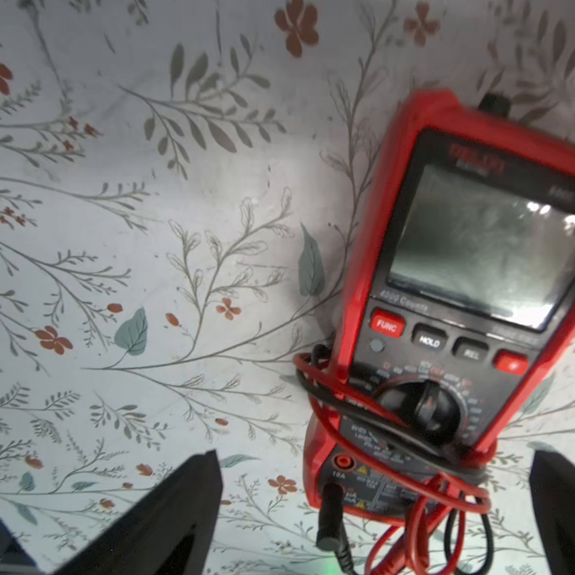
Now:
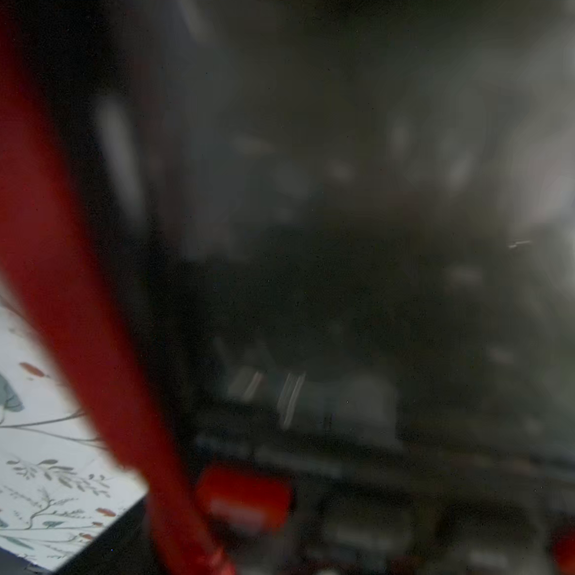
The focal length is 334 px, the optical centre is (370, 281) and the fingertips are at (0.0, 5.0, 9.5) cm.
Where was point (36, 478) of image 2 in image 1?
[105, 426]
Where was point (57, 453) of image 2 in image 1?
[141, 399]
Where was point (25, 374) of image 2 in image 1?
[164, 323]
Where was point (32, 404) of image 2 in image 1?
[150, 349]
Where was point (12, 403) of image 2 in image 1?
[137, 347]
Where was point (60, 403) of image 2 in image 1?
[174, 349]
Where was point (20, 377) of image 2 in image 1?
[158, 325]
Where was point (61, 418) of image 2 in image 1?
[166, 363]
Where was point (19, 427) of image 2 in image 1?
[126, 370]
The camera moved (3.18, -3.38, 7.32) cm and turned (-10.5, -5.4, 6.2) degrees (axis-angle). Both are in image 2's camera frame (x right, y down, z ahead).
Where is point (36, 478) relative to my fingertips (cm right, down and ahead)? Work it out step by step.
Match in image 1: (105, 426)
Lens distortion: small
Corrected for the turn = (105, 426) rotated by (10.5, 5.4, -6.2) degrees = (179, 374)
Disparity in x = 179 - 36 = 143 px
Pixels from centre = 179 - 370 = -191 px
Depth = (focal length · move right - pixels from centre · move ahead) / disparity = (334 · 3.18 - (-191) · 7.32) / 143 = (1062.12 - (-1398.12)) / 143 = 2460.24 / 143 = 17.2 cm
Right of the camera ≈ -17.3 cm
Down from the camera ≈ 9.6 cm
From the fingertips = (right, down, depth) - fingertips = (-17.3, 9.6, 17.2) - (0.0, 5.0, 9.5) = (-17.3, 4.6, 7.7) cm
Would the fingertips close on that exact spot? no
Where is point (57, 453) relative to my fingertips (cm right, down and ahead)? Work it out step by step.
Match in image 1: (141, 399)
Lens distortion: small
Corrected for the turn = (141, 399) rotated by (10.5, 5.4, -6.2) degrees = (204, 349)
Disparity in x = 204 - 57 = 147 px
Pixels from centre = 204 - 370 = -166 px
Depth = (focal length · move right - pixels from centre · move ahead) / disparity = (334 · 3.18 - (-166) · 7.32) / 147 = (1062.12 - (-1215.12)) / 147 = 2277.24 / 147 = 15.5 cm
Right of the camera ≈ -14.6 cm
Down from the camera ≈ 7.5 cm
From the fingertips = (right, down, depth) - fingertips = (-14.6, 7.5, 15.5) - (0.0, 5.0, 9.5) = (-14.6, 2.5, 6.0) cm
Would the fingertips close on that exact spot? no
